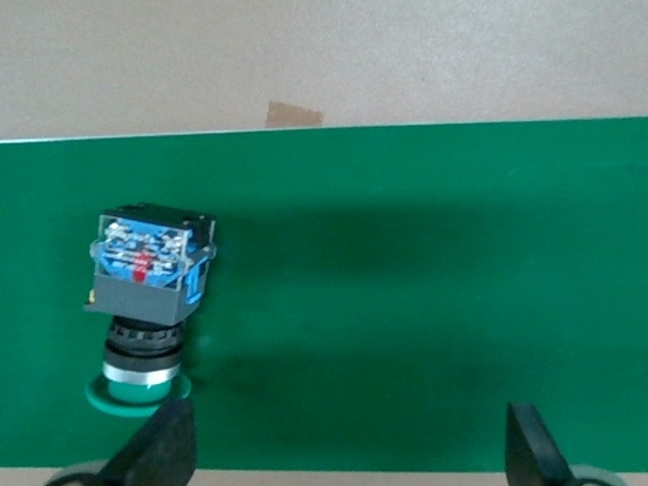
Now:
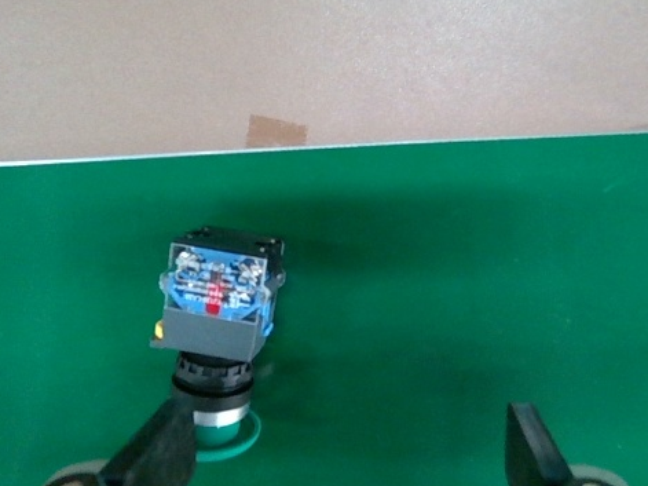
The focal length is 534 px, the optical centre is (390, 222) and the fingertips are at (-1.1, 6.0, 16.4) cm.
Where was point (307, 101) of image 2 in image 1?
[323, 88]
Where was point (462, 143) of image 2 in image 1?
[449, 126]
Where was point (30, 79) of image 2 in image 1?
[66, 65]
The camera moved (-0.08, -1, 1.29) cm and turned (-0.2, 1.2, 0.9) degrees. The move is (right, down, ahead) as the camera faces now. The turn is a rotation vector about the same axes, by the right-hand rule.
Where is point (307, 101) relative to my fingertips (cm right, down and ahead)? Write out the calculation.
Match in image 1: (323, 88)
Lens distortion: small
Without the rotation = (323, 88) rotated by (0.2, -1.2, -0.9) degrees = (309, 87)
Shift in y = 87 − 101 = -14 px
Pixels from centre = 87 − 222 = -135 px
Depth = (focal length × move down − pixels from centre × move ahead) / shift = (534 × (-1) − (-135) × 1.29) / (-14) = (-534 − (-174.15)) / (-14) = -359.85 / (-14) = 25.7 cm
Right of the camera = (x − centre x) × depth / focal length = (307 − 390) × 25.7 / 534 = -4.0 cm
Down from the camera = (y − centre y) × depth / focal length = (101 − 222) × 25.7 / 534 = -5.8 cm
Offset = (right, down, depth) − fingertips = (-4.0, -5.8, 25.7) − (-1.1, 6.0, 16.4) = (-2.9, -11.8, 9.3) cm
If I closed now, would that point be between the fingertips? no
